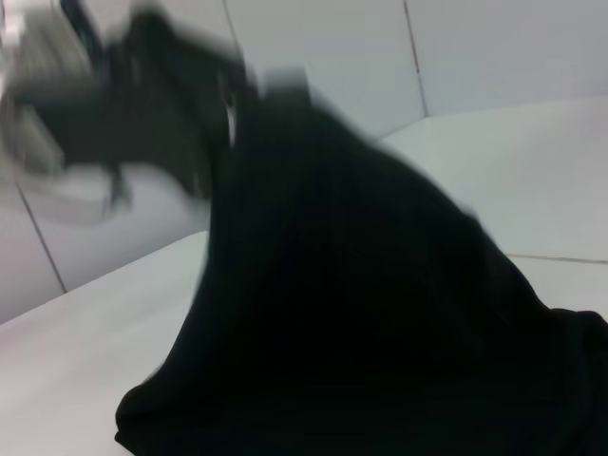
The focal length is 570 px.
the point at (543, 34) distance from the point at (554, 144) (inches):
11.4
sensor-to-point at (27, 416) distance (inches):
18.7
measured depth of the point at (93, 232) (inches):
33.2
